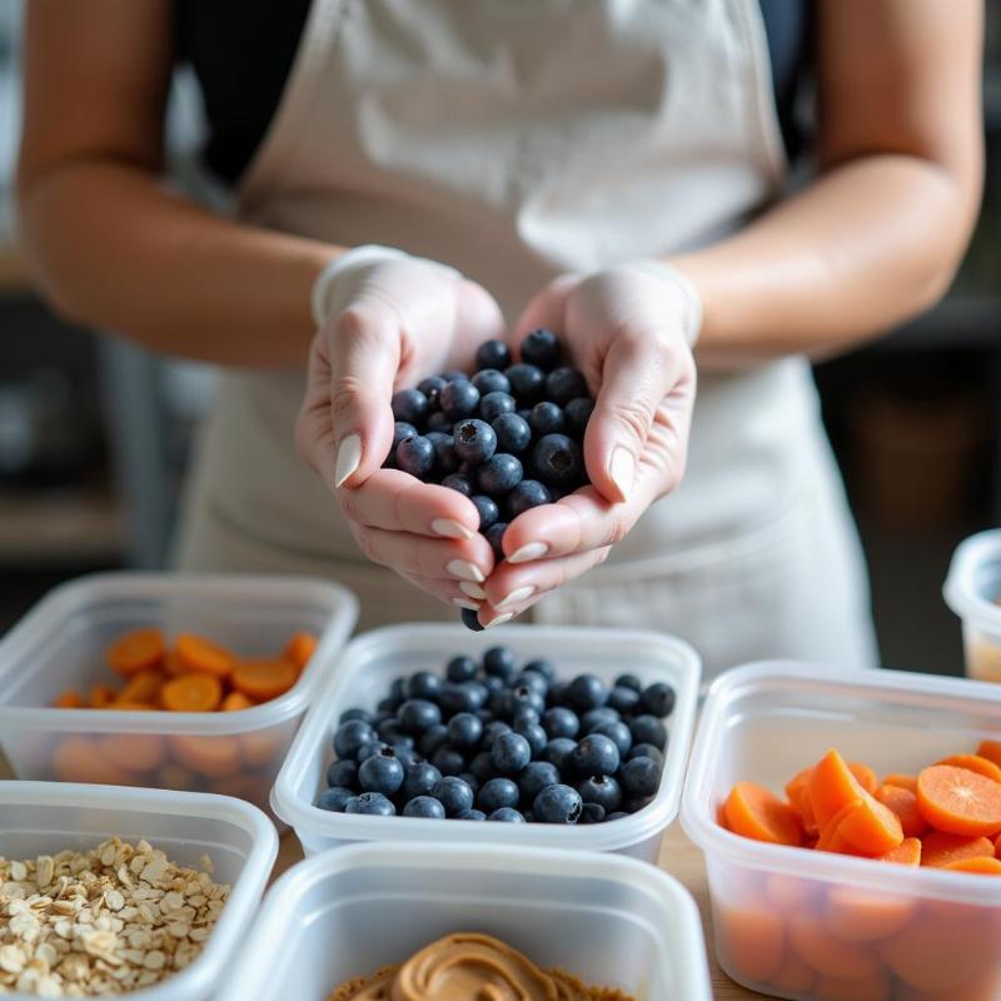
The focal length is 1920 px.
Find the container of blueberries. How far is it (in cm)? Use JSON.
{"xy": [497, 740], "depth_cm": 69.2}
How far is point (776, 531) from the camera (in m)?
0.912
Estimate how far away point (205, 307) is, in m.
0.834
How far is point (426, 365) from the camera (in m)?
0.750
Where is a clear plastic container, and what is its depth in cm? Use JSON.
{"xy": [433, 655], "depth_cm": 77.5}
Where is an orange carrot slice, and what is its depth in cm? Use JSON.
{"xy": [952, 848], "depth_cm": 64.2}
